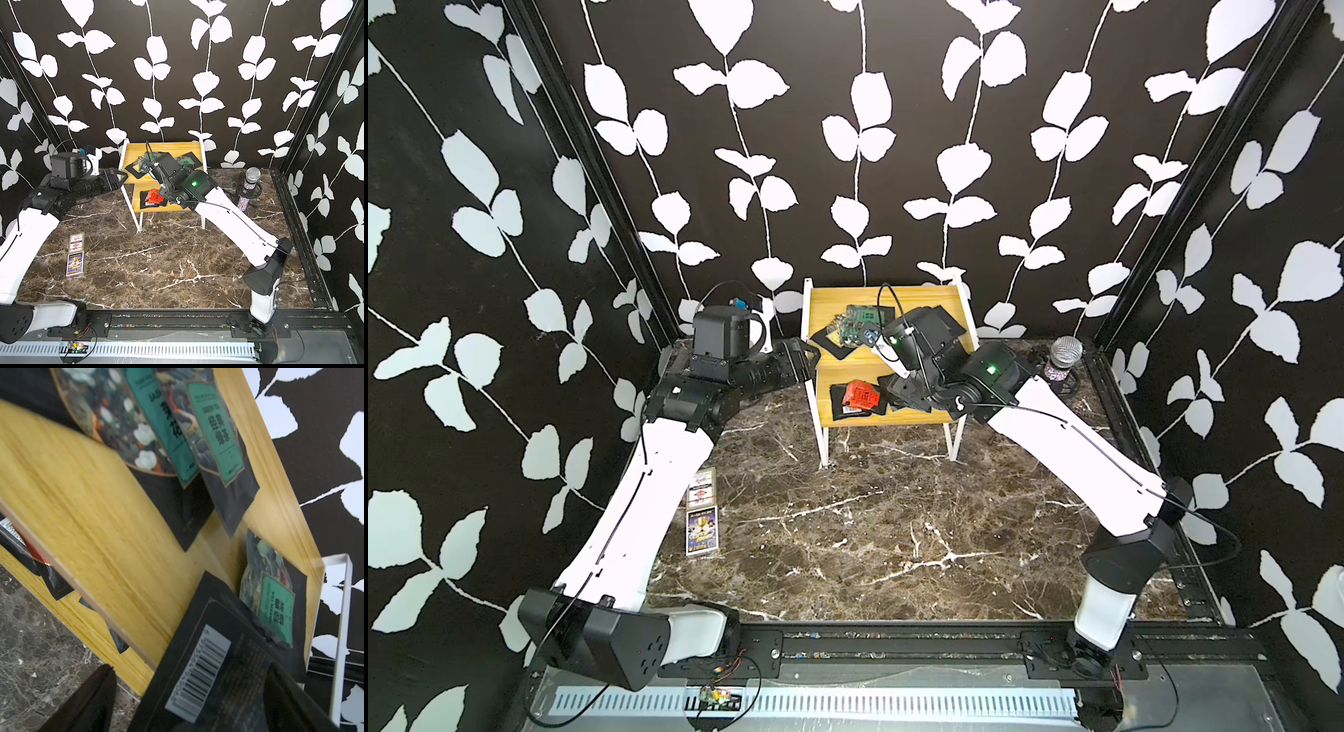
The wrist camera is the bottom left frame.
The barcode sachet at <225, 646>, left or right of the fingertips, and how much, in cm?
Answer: Right 1.8 centimeters.
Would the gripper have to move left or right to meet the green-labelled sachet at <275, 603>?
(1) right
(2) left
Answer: 1
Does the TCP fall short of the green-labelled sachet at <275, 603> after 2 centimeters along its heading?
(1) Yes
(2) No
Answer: 1
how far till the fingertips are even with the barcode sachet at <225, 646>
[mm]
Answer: 5 millimeters.
